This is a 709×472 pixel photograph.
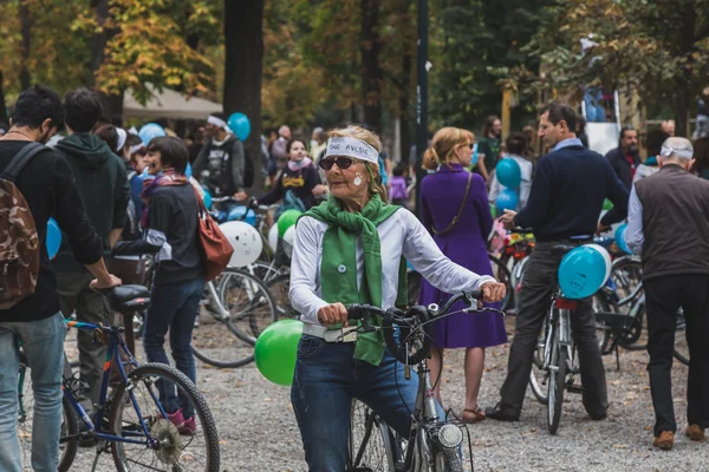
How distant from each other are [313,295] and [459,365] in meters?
6.44

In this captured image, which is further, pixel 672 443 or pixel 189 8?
pixel 189 8

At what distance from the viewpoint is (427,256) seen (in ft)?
16.3

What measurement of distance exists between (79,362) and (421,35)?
6.33 meters

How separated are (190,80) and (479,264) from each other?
1572 centimetres

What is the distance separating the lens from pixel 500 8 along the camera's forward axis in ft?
96.5

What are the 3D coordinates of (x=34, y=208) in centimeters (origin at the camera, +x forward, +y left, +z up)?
(537, 141, 12)

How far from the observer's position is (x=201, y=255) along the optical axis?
778 cm

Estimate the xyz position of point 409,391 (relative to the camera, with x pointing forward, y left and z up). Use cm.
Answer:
(477, -22, -61)

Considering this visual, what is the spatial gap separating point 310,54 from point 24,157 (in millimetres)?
31700

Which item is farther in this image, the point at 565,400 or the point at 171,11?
the point at 171,11

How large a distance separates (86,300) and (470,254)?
8.46 ft

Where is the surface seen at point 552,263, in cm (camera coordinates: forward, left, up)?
(841, -137, -19)

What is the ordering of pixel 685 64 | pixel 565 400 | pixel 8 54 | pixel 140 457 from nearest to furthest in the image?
pixel 140 457 < pixel 565 400 < pixel 685 64 < pixel 8 54

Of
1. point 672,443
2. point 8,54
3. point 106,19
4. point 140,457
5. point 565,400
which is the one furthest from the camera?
point 8,54

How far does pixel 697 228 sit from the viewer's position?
782 cm

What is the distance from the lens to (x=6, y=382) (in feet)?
17.6

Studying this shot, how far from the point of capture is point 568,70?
12.9 meters

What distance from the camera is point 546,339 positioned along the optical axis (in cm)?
844

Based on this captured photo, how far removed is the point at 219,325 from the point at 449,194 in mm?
4319

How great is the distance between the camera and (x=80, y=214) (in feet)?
18.1

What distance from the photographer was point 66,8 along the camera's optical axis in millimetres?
31266

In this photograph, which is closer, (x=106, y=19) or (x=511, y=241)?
(x=511, y=241)
